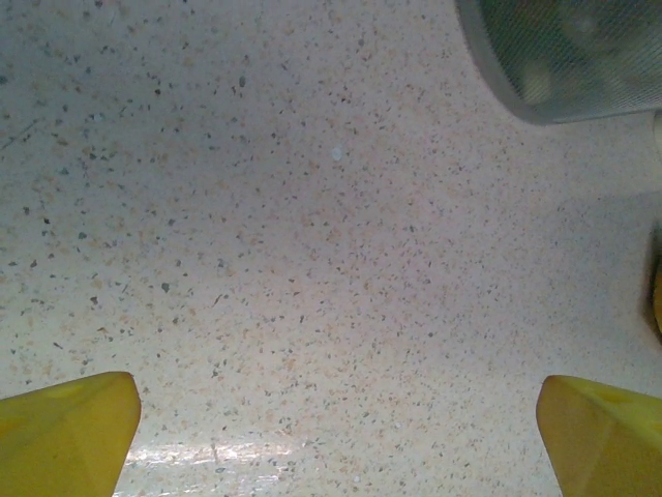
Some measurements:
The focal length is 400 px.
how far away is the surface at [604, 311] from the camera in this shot 429 millimetres
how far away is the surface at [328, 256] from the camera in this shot 226 millimetres
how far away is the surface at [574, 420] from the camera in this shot 80 millimetres
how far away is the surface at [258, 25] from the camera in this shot 201 millimetres
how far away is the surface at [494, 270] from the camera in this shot 315 millimetres
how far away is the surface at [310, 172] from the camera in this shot 219 millimetres
